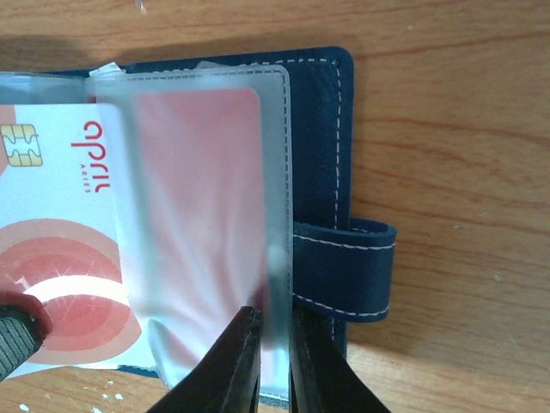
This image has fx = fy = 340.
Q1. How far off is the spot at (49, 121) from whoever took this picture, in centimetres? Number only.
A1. 9.1

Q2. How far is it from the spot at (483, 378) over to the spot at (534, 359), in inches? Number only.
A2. 0.5

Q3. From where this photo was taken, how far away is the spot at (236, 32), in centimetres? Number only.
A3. 8.6

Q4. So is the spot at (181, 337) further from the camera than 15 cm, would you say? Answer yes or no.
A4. no

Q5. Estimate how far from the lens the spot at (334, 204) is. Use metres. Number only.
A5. 0.084

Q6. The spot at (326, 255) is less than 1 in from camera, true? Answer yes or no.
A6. no

